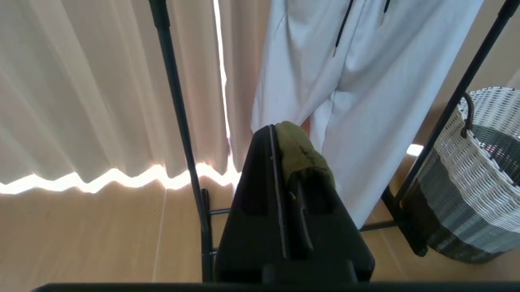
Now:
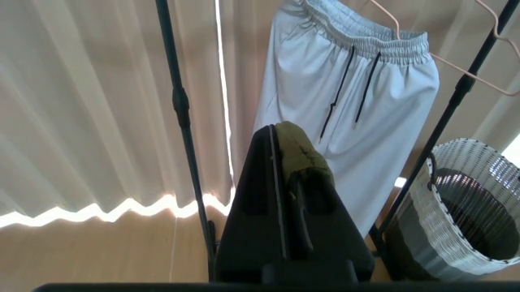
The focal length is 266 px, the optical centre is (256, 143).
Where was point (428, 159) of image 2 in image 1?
[460, 103]
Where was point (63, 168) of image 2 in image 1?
[33, 126]
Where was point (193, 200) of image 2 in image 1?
[185, 170]
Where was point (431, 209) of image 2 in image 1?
[466, 159]
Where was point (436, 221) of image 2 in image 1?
[474, 172]
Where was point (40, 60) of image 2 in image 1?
out of view
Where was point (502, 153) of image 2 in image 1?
out of view
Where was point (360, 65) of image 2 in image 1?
out of view
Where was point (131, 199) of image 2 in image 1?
[115, 169]
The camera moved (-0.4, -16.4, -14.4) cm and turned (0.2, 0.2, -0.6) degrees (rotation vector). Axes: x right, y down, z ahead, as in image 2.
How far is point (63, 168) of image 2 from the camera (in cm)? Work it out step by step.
Match in image 1: (33, 126)
Lens distortion: small
With the camera's turn undone = (33, 126) rotated by (-0.2, -0.2, 0.6) degrees = (32, 125)
Shift in y = 125 - 168 = -43 px
Pixels from centre = 125 - 143 = -18 px
Depth = (focal length * move down - pixels from centre * move ahead) / shift = (266 * (-16.4) - (-18) * (-14.4)) / (-43) = (-4362.4 - 259.2) / (-43) = -4621.6 / (-43) = 107.5 cm
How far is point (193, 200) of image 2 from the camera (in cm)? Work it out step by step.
Match in image 1: (185, 170)
Lens distortion: small
With the camera's turn undone = (185, 170) rotated by (-0.2, -0.2, 0.6) degrees = (184, 170)
Shift in y = 170 - 200 = -30 px
Pixels from centre = 170 - 143 = 27 px
Depth = (focal length * move down - pixels from centre * move ahead) / shift = (266 * (-16.4) - 27 * (-14.4)) / (-30) = (-4362.4 - (-388.8)) / (-30) = -3973.6 / (-30) = 132.5 cm
